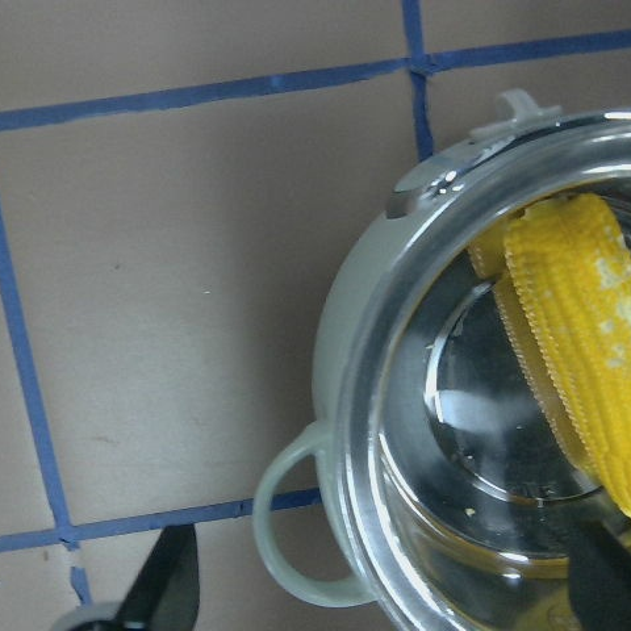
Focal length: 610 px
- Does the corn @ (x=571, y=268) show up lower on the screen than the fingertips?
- No
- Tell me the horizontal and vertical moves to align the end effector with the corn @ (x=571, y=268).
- Right by 9.5 centimetres; up by 6.7 centimetres
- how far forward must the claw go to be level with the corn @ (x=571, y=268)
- Approximately 12.0 centimetres
